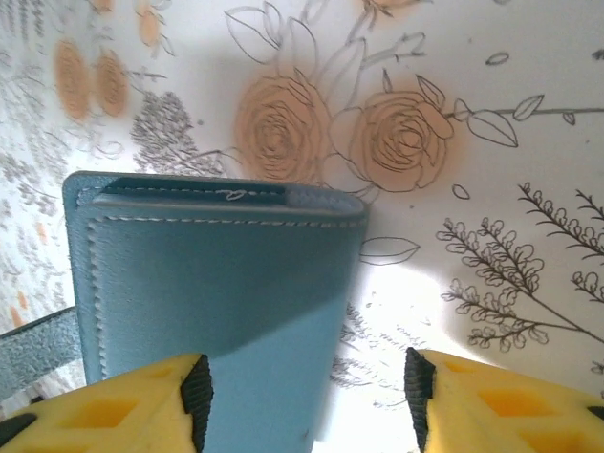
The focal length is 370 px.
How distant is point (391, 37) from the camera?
0.300 ft

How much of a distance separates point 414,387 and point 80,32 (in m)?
0.210

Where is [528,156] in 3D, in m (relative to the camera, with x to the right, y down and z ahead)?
(0.049, -0.015, 0.080)

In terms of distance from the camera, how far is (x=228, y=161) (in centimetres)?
13.8

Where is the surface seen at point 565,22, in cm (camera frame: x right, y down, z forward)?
(5.1, -3.9, 7.1)

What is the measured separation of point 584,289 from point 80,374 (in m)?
0.355

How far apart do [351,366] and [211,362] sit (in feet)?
0.156

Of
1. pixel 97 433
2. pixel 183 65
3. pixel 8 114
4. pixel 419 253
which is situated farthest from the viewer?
pixel 8 114

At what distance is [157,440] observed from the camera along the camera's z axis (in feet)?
0.217

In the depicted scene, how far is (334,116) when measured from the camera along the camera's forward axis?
106 mm

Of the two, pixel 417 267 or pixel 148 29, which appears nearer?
pixel 417 267

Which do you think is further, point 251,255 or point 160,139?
point 160,139

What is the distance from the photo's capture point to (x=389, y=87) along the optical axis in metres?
0.095

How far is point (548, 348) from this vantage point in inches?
3.40

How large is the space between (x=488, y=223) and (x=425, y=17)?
0.050 m

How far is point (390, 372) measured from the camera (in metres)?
0.116

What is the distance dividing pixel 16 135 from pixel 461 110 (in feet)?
1.002

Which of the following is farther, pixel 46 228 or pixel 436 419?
pixel 46 228

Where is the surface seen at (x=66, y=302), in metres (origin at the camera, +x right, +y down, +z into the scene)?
(-0.183, 0.059, 0.288)

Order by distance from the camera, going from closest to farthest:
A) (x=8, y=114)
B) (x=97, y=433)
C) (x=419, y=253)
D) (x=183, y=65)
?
(x=97, y=433) → (x=419, y=253) → (x=183, y=65) → (x=8, y=114)

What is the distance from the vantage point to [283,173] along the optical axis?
0.123 m

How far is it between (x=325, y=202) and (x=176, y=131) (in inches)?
3.21

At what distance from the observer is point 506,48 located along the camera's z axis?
0.254 feet
